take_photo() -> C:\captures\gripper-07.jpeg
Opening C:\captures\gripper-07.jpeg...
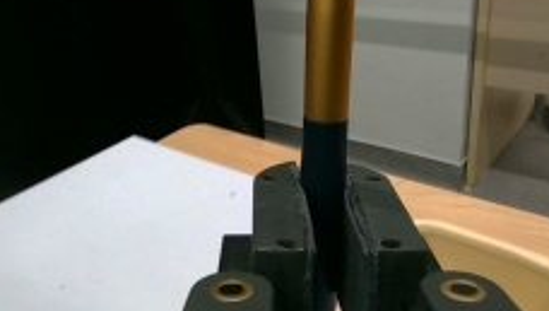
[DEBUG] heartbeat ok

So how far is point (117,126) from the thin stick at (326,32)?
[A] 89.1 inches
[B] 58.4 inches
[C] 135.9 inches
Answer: [B] 58.4 inches
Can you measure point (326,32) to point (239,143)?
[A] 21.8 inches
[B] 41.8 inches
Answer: [A] 21.8 inches
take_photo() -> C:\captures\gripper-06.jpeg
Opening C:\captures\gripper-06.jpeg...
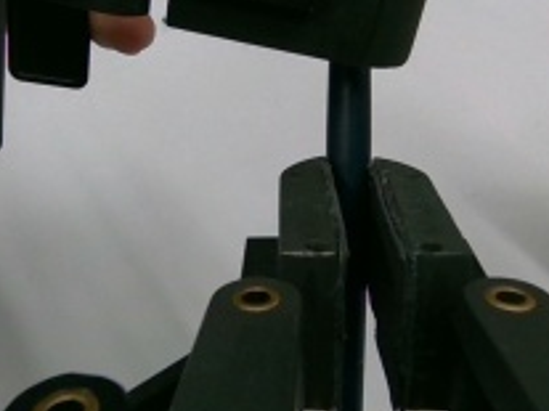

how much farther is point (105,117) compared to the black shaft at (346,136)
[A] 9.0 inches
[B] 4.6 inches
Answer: [A] 9.0 inches
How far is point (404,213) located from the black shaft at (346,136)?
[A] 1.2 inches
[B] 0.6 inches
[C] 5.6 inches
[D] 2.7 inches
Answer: [B] 0.6 inches
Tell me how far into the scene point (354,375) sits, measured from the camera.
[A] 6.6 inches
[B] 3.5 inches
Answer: [B] 3.5 inches
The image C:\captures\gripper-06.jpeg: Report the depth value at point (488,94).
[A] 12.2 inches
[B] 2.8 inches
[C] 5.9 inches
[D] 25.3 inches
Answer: [A] 12.2 inches
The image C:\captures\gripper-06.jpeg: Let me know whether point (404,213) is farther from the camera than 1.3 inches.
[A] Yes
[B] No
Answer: [A] Yes
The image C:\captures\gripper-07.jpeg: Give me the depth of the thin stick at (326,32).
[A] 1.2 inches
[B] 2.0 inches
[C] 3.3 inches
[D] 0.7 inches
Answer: [C] 3.3 inches
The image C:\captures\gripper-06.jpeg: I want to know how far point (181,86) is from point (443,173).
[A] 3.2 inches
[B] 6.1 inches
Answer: [B] 6.1 inches
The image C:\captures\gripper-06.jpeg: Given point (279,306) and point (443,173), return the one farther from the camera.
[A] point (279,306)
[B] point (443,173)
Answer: [B] point (443,173)
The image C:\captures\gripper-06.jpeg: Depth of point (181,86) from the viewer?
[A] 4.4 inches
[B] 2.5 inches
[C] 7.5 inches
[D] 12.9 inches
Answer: [D] 12.9 inches
